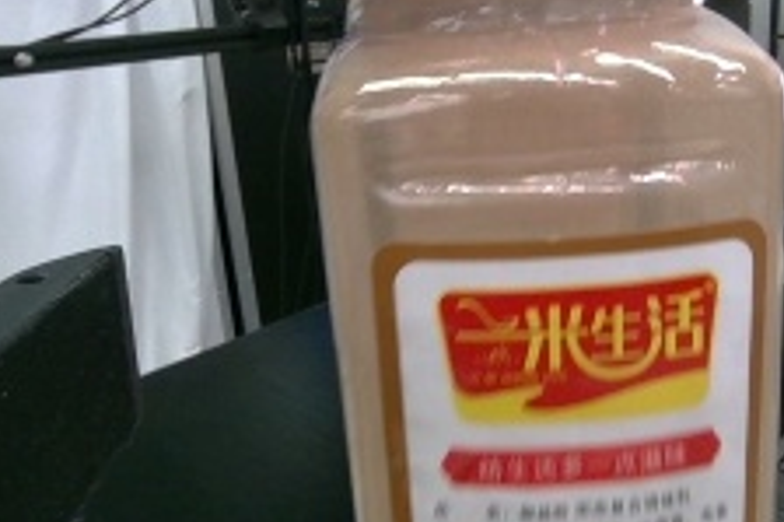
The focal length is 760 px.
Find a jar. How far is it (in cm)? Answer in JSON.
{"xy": [551, 113], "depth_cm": 10.1}
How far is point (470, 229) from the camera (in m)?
0.103
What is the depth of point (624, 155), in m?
0.101
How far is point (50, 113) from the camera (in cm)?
172.3
